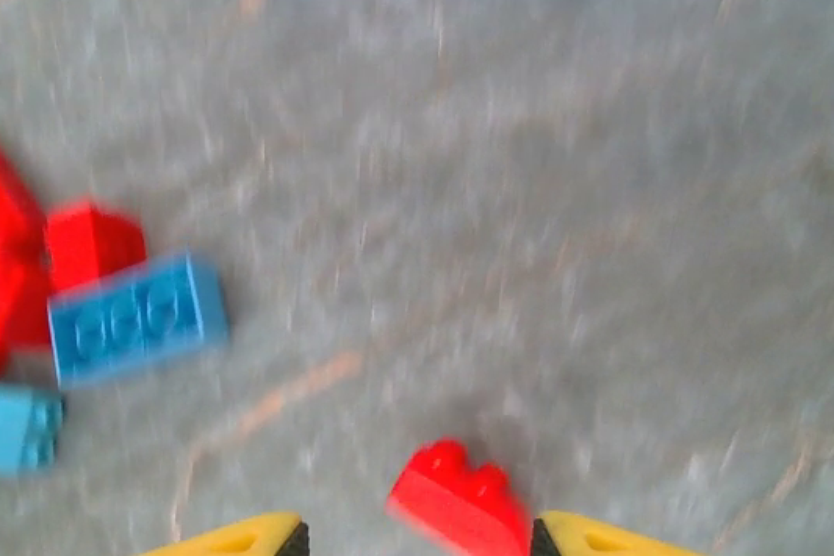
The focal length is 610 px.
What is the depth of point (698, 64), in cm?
22.1
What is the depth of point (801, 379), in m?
0.198
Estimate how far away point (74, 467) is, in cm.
25.1
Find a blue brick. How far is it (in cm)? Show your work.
Position in the image: (152, 314)
Endpoints: (53, 341), (219, 294)
Size in the image = sqrt((219 - 53)^2 + (341 - 294)^2) = 173 px
True size ≈ 6.6 cm
Depth = focal length * true size / size in the image = 610 * 6.6 / 173 = 23.3 cm
